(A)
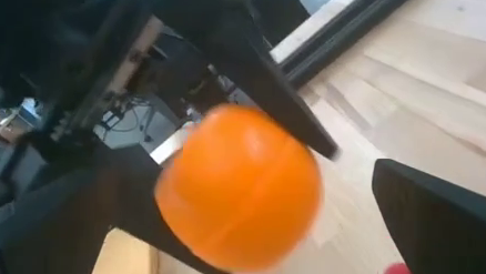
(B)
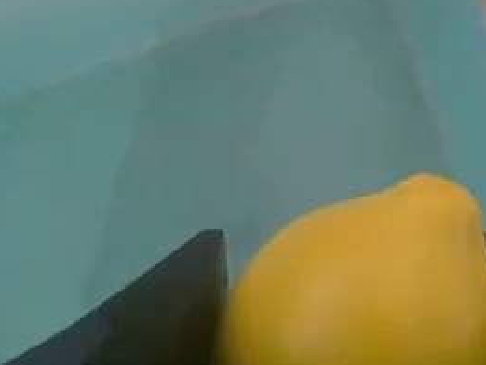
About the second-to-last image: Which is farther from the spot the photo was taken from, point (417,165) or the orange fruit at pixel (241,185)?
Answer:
Point (417,165).
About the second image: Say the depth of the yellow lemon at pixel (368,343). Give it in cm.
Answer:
Roughly 7.2 cm.
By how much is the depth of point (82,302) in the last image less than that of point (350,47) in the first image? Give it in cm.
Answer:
26.3 cm.
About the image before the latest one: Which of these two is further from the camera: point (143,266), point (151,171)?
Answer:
Point (143,266).
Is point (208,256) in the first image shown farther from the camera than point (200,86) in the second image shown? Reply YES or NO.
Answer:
NO.
